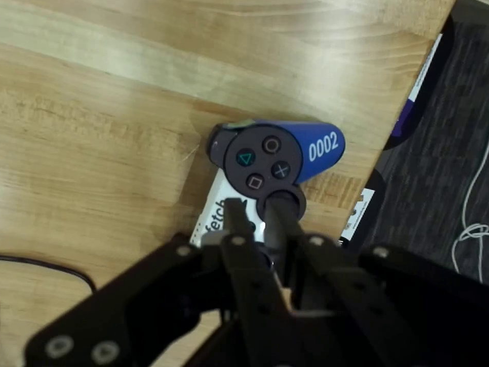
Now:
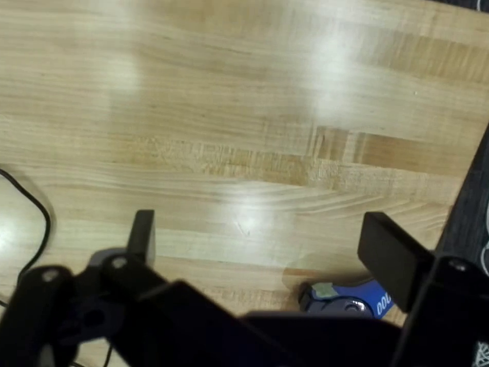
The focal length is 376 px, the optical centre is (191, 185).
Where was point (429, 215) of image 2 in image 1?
[400, 51]
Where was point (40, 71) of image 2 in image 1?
out of view
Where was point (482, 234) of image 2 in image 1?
[456, 225]
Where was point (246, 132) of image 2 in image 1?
out of view
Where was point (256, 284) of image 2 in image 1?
[159, 118]
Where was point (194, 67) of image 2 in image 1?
out of view
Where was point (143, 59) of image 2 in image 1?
out of view
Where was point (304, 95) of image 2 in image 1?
out of view
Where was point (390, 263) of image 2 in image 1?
on the gripper
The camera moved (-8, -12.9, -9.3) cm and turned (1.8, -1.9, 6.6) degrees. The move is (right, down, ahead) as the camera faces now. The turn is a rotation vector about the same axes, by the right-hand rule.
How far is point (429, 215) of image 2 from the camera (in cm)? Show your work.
In image 1: (400, 51)
Lens distortion: small
Corrected for the turn = (400, 51) rotated by (-1.8, 1.9, -6.6) degrees = (398, 38)
Shift in y = 38 - 215 = -177 px
Pixels from centre = 38 - 185 = -147 px
Depth = (focal length × move down - pixels from centre × move ahead) / shift = (376 × (-12.9) - (-147) × (-9.3)) / (-177) = (-4850.4 - 1367.1) / (-177) = -6217.5 / (-177) = 35.1 cm
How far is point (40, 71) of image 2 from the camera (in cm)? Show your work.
In image 1: out of view, so can't triangulate
Estimated depth ≈ 27.0 cm
